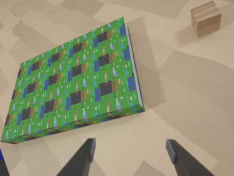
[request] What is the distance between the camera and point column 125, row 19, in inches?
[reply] 12.4 in
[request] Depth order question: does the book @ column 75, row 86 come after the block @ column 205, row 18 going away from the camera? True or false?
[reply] true
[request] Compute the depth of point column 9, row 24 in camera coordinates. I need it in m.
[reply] 0.553 m
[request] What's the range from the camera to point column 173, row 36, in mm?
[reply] 249 mm
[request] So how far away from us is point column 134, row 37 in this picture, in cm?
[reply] 28.3 cm
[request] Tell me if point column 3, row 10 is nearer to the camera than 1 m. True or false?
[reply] true
